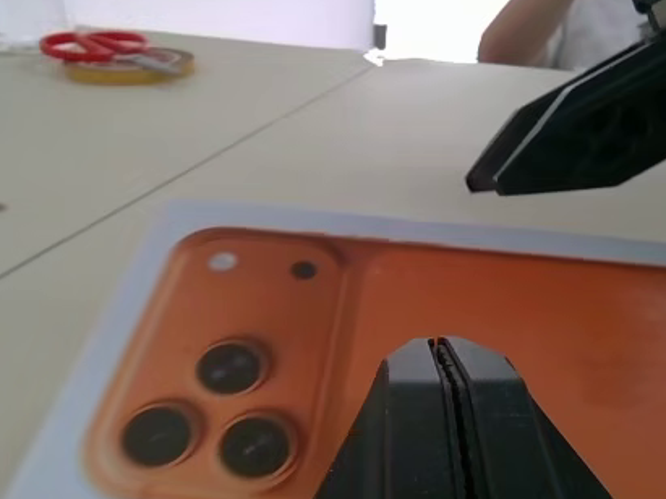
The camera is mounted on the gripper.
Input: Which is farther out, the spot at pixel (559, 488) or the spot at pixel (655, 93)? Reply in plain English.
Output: In this photo, of the spot at pixel (559, 488) and the spot at pixel (655, 93), the more distant one is the spot at pixel (655, 93).
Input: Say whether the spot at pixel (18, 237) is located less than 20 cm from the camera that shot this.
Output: no
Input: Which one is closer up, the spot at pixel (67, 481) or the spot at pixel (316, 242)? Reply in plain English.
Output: Looking at the spot at pixel (67, 481) and the spot at pixel (316, 242), what sits nearer the lens is the spot at pixel (67, 481).
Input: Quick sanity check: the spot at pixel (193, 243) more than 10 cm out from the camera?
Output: yes
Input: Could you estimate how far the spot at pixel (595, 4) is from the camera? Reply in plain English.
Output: The scene depth at the spot at pixel (595, 4) is 95 cm.
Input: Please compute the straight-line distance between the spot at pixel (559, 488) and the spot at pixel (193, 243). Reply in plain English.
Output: The spot at pixel (559, 488) and the spot at pixel (193, 243) sit about 12 cm from each other.
